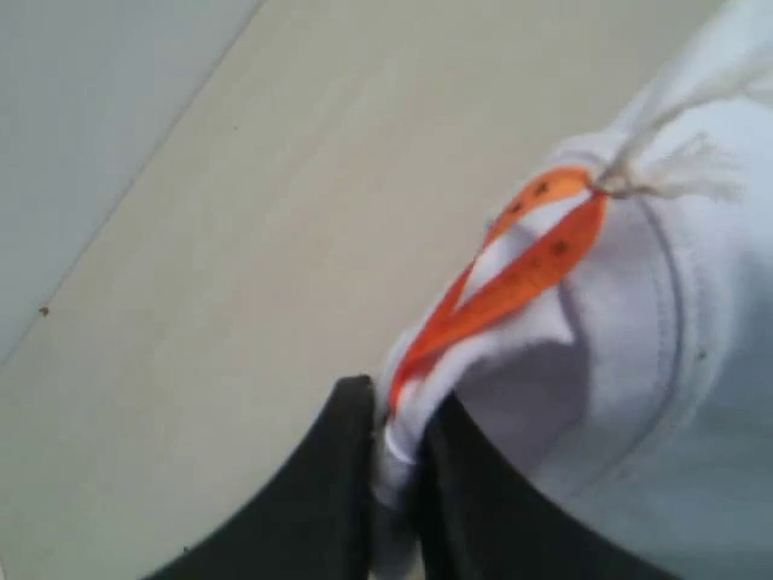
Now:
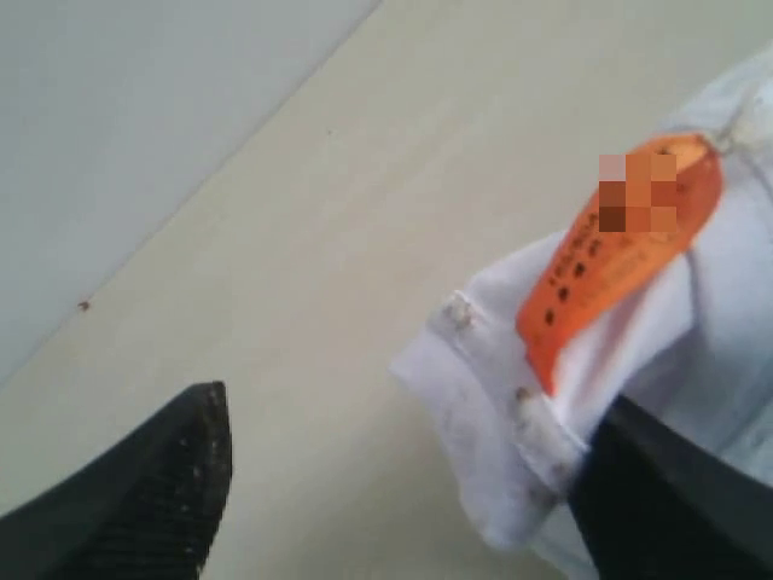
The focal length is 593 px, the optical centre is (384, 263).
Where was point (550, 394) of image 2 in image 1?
moved
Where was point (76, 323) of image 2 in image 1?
[39, 329]
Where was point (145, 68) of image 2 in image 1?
[65, 105]
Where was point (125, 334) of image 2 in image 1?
[91, 334]
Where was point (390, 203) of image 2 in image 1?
[299, 193]
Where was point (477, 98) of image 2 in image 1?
[356, 96]
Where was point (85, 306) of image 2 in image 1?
[45, 311]
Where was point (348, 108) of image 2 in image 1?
[252, 111]
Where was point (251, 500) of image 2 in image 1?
[225, 450]
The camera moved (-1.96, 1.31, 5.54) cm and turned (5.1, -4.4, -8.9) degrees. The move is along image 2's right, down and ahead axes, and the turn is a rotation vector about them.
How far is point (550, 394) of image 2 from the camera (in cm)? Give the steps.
In image 1: it moved, so can't triangulate
Depth ≈ 9.7 cm
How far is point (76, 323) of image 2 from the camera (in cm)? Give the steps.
In image 1: (39, 329)
Lens distortion: small
Corrected for the turn = (39, 329) rotated by (-5.1, 4.4, 8.9) degrees = (85, 330)
Shift in x = 85 - 76 = 9 px, too small to triangulate
Depth ≈ 36.6 cm
